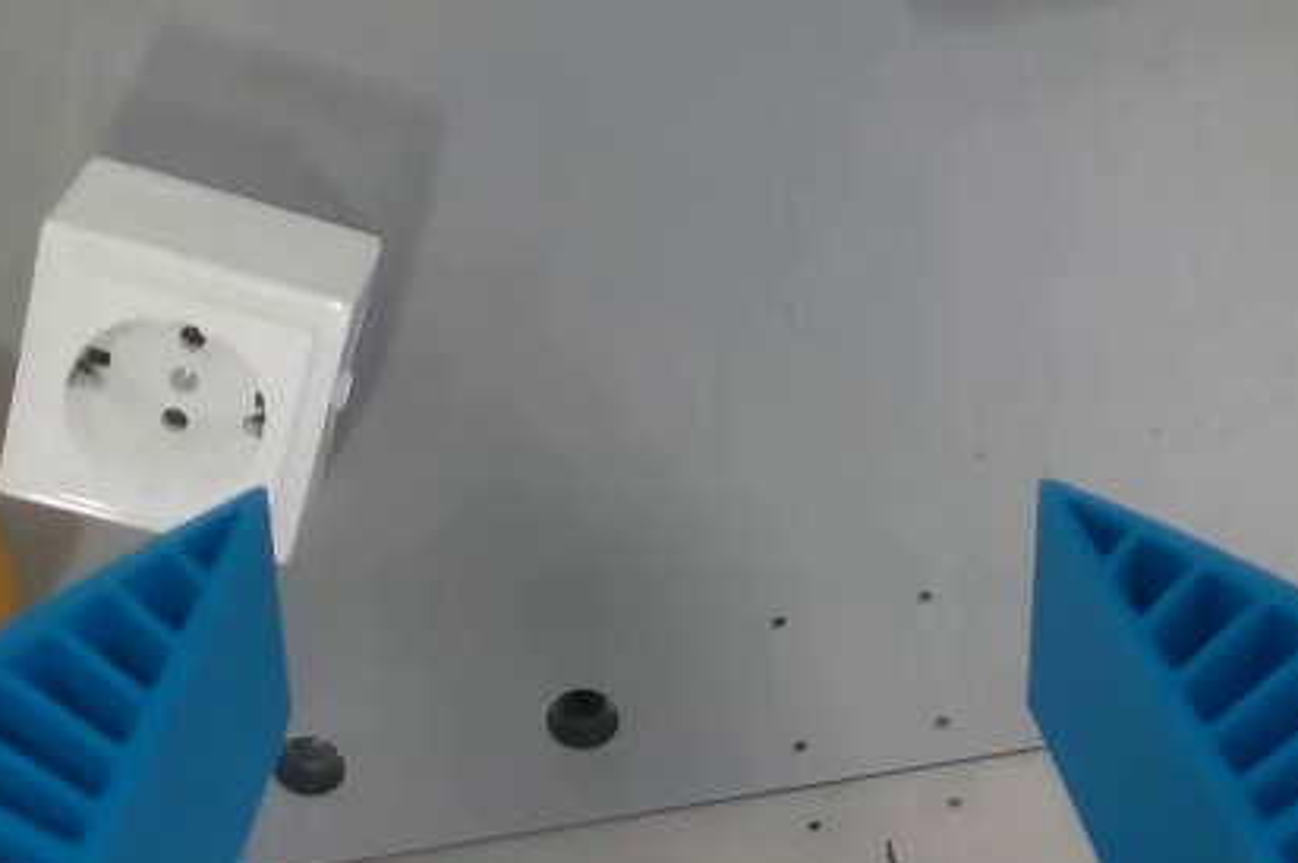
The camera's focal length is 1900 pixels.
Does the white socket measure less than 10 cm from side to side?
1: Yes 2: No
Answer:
1: Yes
